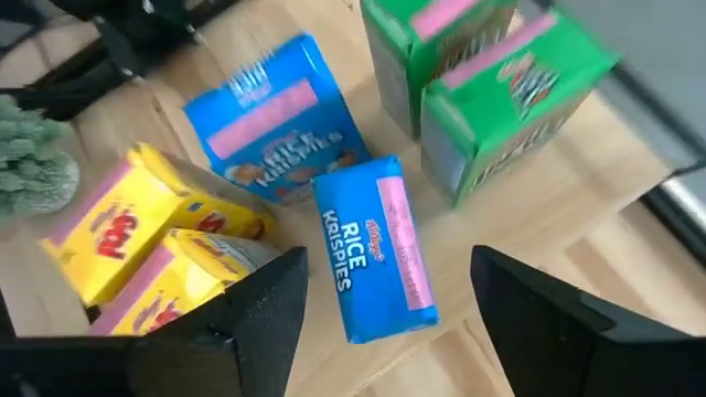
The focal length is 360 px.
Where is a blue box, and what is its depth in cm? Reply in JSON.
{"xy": [278, 133], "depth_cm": 17.0}
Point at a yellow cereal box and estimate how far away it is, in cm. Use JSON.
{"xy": [158, 194], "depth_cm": 16.6}
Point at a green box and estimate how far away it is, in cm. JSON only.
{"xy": [427, 33], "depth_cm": 16.1}
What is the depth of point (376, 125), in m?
0.29
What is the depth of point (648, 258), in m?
0.37
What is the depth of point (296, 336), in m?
0.09
